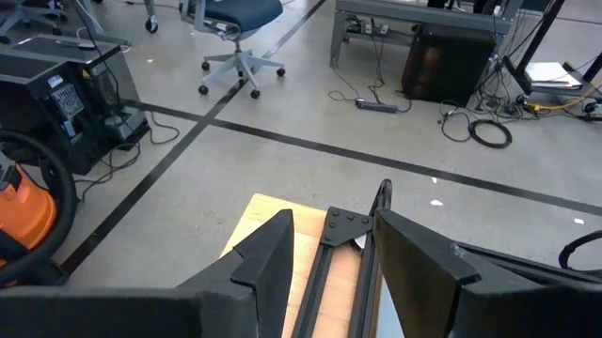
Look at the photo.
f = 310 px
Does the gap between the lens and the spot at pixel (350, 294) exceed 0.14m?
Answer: Yes
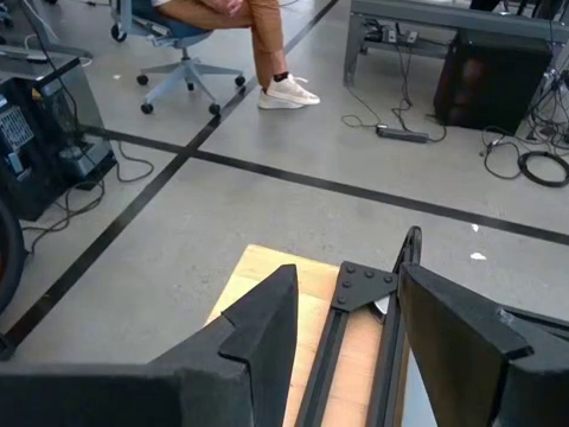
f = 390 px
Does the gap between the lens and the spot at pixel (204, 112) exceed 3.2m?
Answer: No
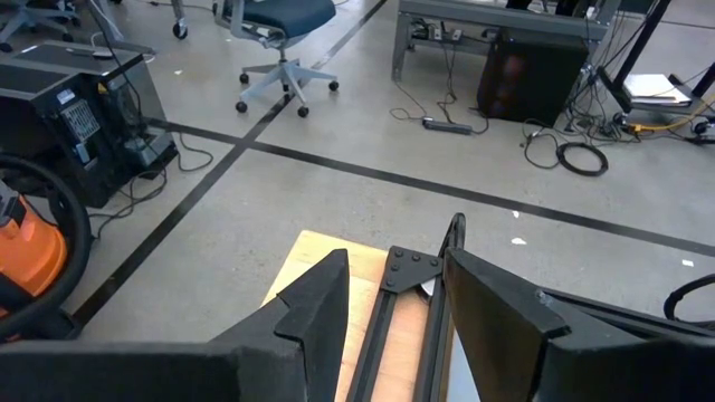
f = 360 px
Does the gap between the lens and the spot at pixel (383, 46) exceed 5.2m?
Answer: No
